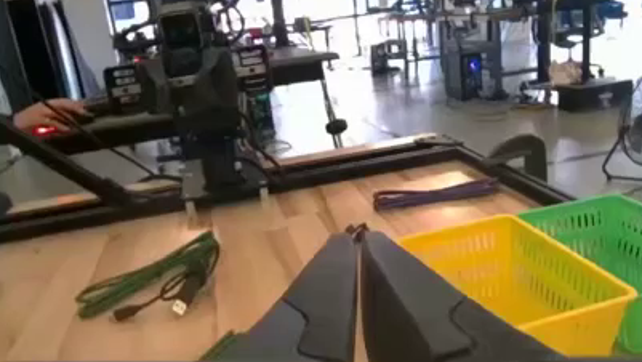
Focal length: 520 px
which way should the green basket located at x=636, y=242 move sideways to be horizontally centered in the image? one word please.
left

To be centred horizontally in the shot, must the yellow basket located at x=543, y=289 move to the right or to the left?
left

